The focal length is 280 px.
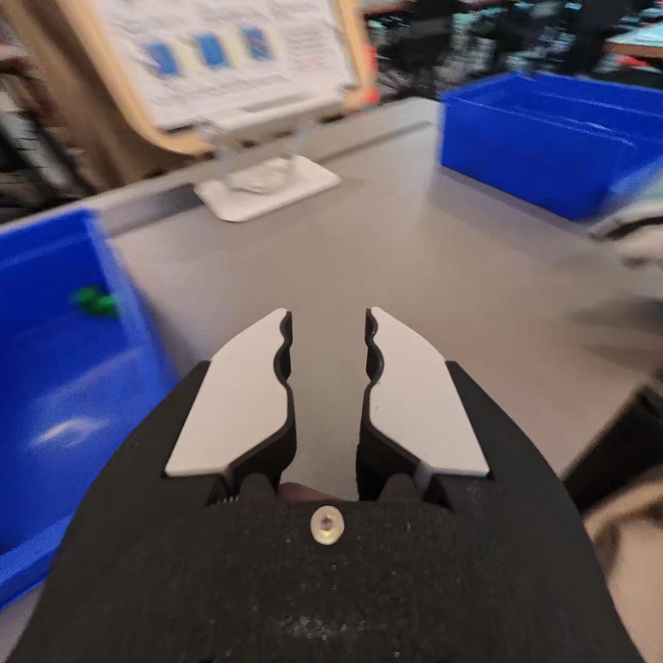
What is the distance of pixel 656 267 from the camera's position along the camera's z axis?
328mm

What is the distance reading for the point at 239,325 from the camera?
315 mm

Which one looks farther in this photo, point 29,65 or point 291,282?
point 29,65

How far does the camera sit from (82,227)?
301mm

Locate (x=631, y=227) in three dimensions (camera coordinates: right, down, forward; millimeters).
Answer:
(262, -91, 242)

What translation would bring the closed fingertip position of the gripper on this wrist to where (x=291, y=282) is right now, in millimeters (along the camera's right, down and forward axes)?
(-50, -53, 211)

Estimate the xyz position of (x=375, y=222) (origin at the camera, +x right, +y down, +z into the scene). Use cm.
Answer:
(6.7, -16.6, 42.5)

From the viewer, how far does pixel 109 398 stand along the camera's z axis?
0.267 meters

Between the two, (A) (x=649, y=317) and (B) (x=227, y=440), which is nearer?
(B) (x=227, y=440)

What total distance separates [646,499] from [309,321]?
390 mm

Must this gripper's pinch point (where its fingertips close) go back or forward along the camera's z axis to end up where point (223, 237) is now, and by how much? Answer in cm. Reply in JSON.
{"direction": "forward", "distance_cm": 28.2}

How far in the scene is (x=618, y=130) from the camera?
0.445 metres

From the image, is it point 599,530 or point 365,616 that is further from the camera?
point 599,530

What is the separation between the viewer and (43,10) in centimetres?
98.2

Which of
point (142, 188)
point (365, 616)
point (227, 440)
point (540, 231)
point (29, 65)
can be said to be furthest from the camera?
point (29, 65)

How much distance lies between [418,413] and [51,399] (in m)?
0.357

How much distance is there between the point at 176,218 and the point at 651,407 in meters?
0.742

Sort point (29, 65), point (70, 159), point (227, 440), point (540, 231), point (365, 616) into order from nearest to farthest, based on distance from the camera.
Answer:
1. point (365, 616)
2. point (227, 440)
3. point (540, 231)
4. point (29, 65)
5. point (70, 159)

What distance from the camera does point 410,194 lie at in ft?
1.535

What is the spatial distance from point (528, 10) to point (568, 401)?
12.806ft

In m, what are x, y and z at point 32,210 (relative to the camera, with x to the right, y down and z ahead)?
(-2.114, -0.855, 1.970)

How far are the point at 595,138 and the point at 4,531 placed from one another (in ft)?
2.216

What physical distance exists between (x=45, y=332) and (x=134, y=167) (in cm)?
147.2

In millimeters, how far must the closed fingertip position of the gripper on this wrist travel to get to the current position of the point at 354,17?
497

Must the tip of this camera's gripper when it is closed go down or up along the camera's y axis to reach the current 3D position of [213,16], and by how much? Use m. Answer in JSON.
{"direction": "up", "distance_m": 0.349}

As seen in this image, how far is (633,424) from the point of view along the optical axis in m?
0.342

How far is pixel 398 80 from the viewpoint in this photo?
3287mm
